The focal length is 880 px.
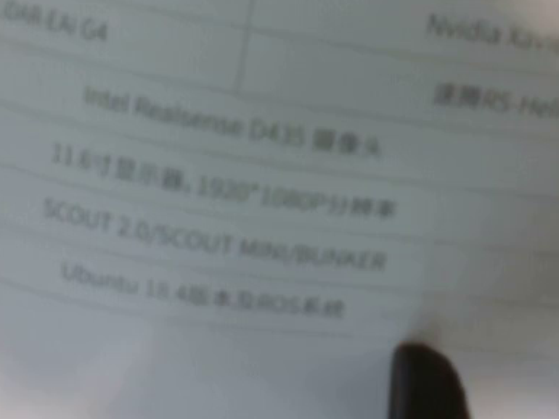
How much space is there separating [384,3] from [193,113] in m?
0.032

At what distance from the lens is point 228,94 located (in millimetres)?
128

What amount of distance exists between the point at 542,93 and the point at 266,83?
0.039 metres

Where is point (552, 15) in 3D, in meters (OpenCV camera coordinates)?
(0.037, -0.027, 0.122)

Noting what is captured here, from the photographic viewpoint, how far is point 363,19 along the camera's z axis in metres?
0.123

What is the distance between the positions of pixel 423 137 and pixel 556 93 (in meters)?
0.019

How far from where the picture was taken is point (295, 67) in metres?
0.126

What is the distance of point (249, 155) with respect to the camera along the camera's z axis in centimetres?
13.0

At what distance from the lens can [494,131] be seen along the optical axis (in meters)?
0.126

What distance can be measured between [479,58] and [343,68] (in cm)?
1.9

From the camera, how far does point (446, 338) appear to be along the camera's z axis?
135mm

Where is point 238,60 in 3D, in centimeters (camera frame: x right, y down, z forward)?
(-0.6, -2.2, 12.6)

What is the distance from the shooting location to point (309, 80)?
0.413 ft

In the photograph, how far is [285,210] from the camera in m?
0.131

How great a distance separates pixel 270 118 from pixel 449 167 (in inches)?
1.05

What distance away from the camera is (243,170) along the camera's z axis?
13.0 cm

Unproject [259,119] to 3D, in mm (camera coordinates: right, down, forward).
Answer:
(-3, -13, 128)
